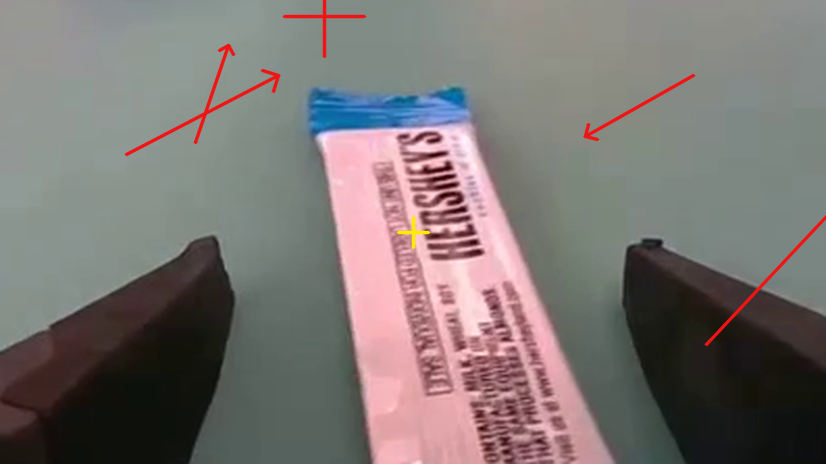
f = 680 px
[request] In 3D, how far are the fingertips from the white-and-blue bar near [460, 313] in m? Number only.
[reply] 0.010
